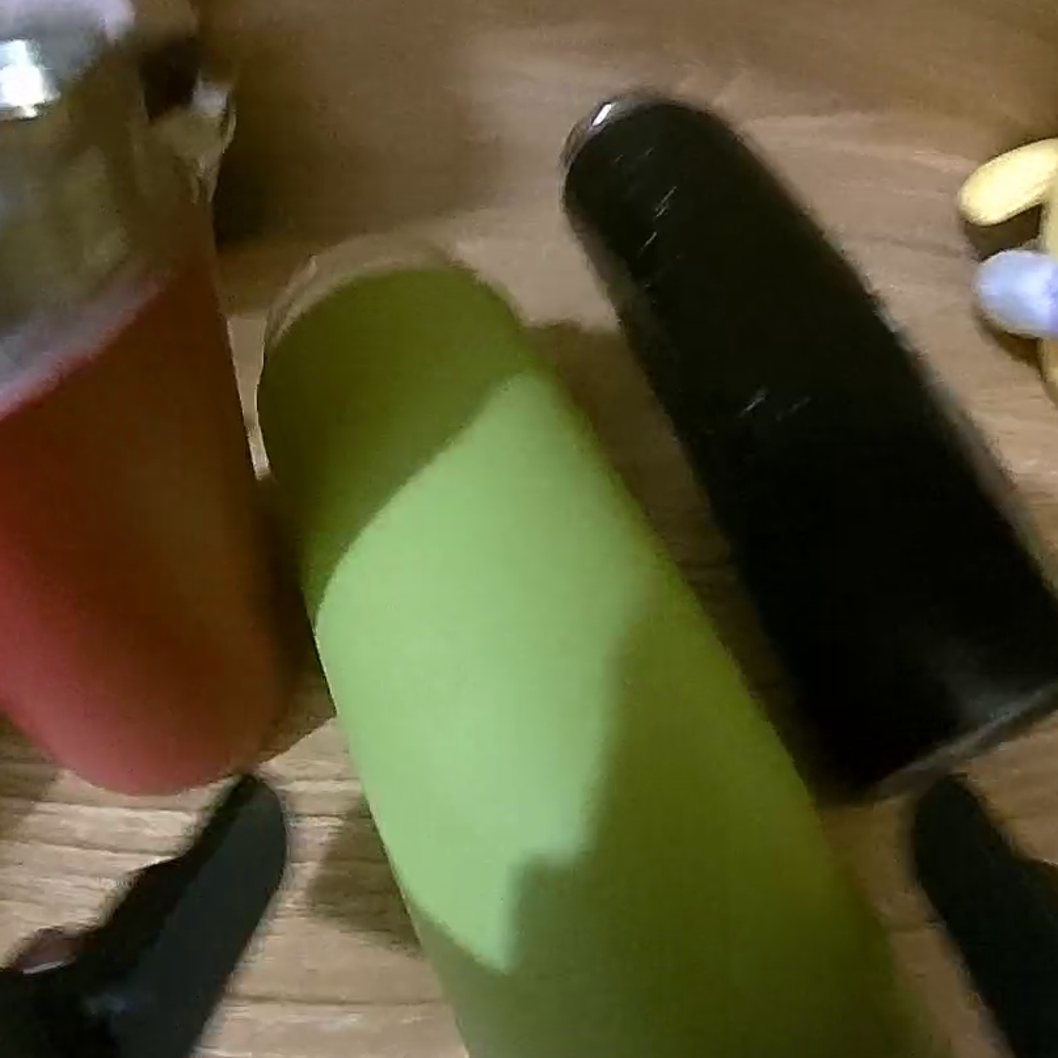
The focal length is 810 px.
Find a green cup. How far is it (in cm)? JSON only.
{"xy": [691, 1023], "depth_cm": 8.0}
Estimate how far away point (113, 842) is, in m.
0.129
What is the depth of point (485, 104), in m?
0.237
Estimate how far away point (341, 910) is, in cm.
13.4
